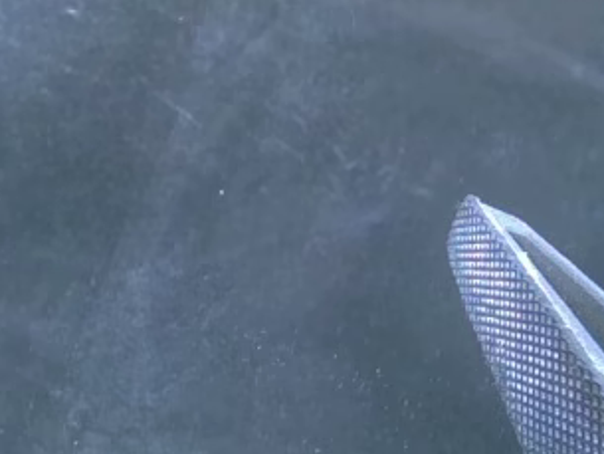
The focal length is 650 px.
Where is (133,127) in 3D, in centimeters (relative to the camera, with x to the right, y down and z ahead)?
(-8.5, -5.0, 31.7)

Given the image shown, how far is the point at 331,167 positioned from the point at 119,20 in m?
0.14

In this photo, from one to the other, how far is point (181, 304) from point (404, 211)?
0.12 m

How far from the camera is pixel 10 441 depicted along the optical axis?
25.3cm

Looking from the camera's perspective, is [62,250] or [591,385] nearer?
[591,385]

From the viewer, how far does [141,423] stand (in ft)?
0.87

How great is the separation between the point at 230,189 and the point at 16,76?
0.13 m

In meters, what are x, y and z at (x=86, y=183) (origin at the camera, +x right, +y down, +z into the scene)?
(-0.105, -0.022, 0.302)

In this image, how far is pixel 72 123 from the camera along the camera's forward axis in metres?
0.31

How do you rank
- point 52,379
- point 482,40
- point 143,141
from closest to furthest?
1. point 52,379
2. point 143,141
3. point 482,40

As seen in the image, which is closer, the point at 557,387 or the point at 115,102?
the point at 557,387

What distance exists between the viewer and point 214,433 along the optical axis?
0.27 m

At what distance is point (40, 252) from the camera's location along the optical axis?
286mm

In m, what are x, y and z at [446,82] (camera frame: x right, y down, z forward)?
(0.071, -0.074, 0.354)

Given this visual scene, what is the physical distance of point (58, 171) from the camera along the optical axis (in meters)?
0.30

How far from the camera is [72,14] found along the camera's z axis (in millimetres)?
338

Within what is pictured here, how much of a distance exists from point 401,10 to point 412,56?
0.03 metres

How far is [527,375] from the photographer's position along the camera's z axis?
0.11 meters

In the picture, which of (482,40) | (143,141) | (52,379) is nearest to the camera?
(52,379)

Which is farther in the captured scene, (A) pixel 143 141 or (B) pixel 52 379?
(A) pixel 143 141

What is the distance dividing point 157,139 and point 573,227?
7.93 inches

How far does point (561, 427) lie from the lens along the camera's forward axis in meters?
0.10

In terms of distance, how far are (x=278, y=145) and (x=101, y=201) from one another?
0.300 feet
